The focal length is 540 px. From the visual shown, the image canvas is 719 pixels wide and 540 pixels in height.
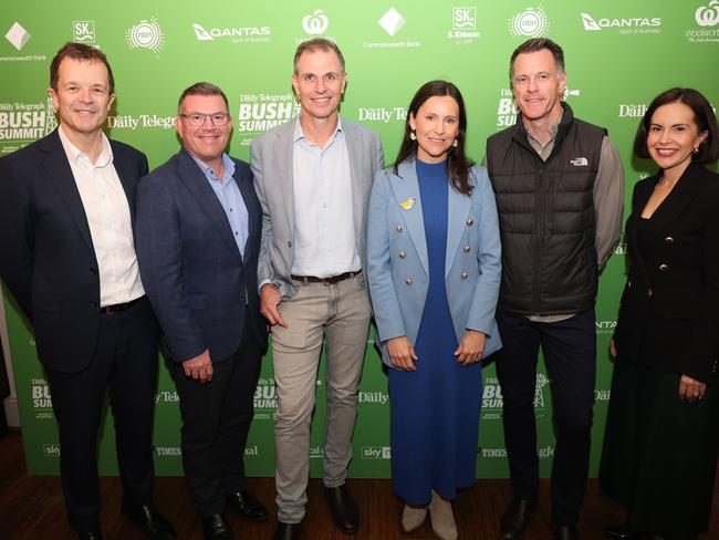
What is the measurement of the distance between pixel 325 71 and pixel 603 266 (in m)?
1.64

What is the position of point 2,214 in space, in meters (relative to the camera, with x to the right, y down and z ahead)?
(-1.47, -0.23, 2.22)

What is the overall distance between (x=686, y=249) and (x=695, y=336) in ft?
1.19

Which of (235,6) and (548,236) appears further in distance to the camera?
(235,6)

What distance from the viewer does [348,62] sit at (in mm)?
2910

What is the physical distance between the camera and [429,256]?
7.89ft

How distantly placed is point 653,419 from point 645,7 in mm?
2104

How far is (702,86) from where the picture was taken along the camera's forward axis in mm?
2896

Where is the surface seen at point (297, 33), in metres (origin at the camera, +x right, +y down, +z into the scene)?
(-0.33, -1.26, 2.88)

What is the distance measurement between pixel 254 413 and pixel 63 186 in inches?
67.4

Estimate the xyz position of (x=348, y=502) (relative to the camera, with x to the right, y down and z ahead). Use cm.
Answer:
(-6, 125, 289)

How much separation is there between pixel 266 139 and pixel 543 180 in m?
1.31

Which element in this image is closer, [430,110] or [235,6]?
[430,110]

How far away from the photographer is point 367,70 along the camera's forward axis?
9.58 feet

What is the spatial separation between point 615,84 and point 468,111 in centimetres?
79

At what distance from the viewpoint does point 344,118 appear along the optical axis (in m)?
2.70

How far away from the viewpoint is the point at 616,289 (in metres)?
3.14

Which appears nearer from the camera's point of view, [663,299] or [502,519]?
[663,299]

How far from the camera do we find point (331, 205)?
2.55 metres

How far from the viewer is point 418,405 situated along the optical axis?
254 centimetres

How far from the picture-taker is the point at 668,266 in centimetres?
228
